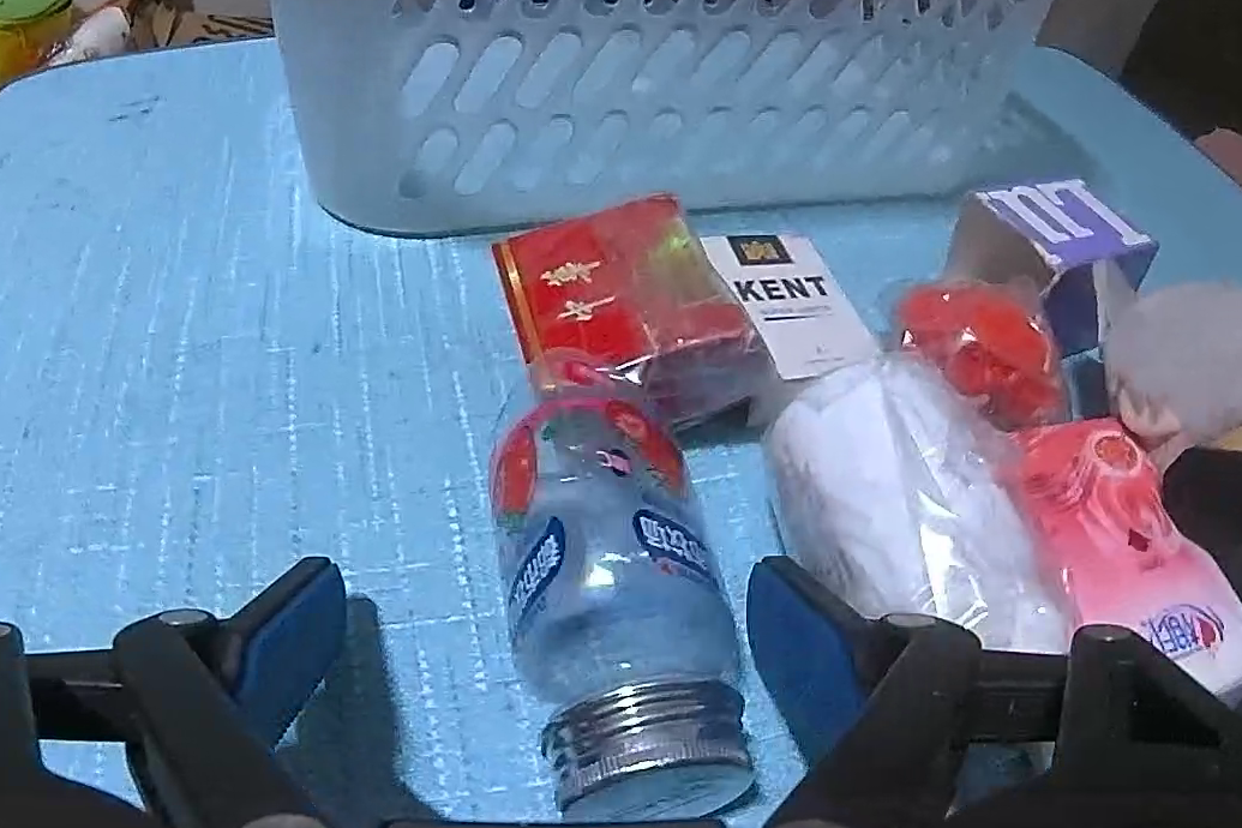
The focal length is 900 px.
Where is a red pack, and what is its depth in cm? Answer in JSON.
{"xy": [622, 291], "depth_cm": 19.7}
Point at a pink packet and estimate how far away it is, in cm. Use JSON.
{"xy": [1109, 539], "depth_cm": 14.8}
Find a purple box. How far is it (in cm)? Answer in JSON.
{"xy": [1056, 237], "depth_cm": 21.1}
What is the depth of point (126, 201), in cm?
26.9
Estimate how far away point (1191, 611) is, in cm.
13.6
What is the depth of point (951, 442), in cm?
14.5
